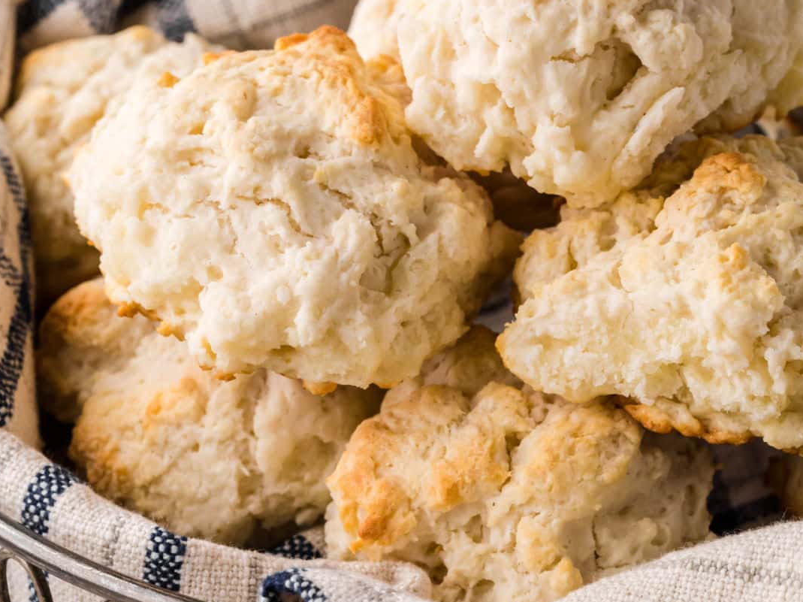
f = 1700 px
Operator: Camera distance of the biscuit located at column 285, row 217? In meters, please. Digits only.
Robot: 0.268
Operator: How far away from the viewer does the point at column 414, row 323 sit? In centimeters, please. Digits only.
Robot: 27.3
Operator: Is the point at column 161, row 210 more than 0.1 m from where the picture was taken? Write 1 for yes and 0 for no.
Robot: 1
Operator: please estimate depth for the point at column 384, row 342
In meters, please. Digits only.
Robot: 0.267
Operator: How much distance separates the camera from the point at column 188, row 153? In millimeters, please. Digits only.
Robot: 276
